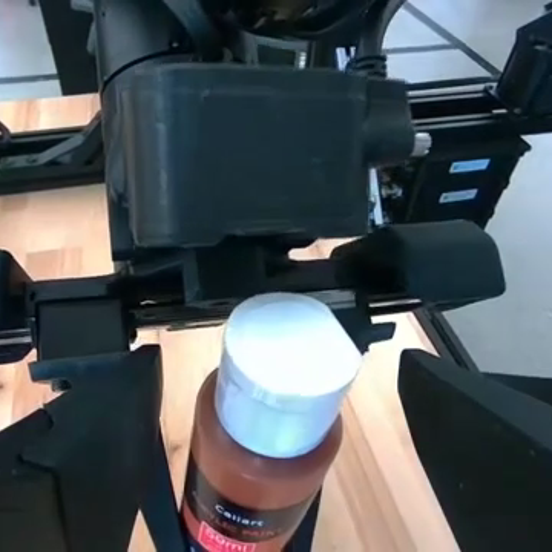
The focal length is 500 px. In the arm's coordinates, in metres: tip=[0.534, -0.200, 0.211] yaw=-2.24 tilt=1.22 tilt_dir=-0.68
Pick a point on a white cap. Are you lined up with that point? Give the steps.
White cap: pixel (282, 361)
Where the gripper would land if lowered vertically: (283, 367)
Error right in the picture ≈ -0.002 m
Error up in the picture ≈ -0.010 m
Picture right, in the arm's axes = (cos(yaw), sin(yaw)) = (cos(-2.24), sin(-2.24)) = (-0.620, -0.784)
Picture up, in the arm's axes = (-sin(yaw), cos(yaw)) = (0.784, -0.620)
Move = error right × picture right + error up × picture up = -0.002 × (-0.620, -0.784) + (-0.010) × (0.784, -0.620) = (-0.007, 0.008) m
Goal = tip + move = (0.534, -0.200) + (-0.007, 0.008) = (0.527, -0.192) m
Length of the move = √((-0.007)² + 0.008²) = 0.011 m
Lined up (within 0.02 m)? 0.011 < 0.02, so yes
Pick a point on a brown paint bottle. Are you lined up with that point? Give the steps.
Brown paint bottle: pixel (261, 459)
Where the gripper would land if lowered vertically: (283, 367)
Error right in the picture ≈ -0.005 m
Error up in the picture ≈ -0.018 m
Picture right, in the arm's axes = (cos(yaw), sin(yaw)) = (cos(-2.24), sin(-2.24)) = (-0.620, -0.784)
Picture up, in the arm's axes = (-sin(yaw), cos(yaw)) = (0.784, -0.620)
Move = error right × picture right + error up × picture up = -0.005 × (-0.620, -0.784) + (-0.018) × (0.784, -0.620) = (-0.011, 0.015) m
Goal = tip + move = (0.534, -0.200) + (-0.011, 0.015) = (0.523, -0.185) m
Length of the move = √((-0.011)² + 0.015²) = 0.019 m
Lined up (within 0.02 m)? 0.019 < 0.02, so yes
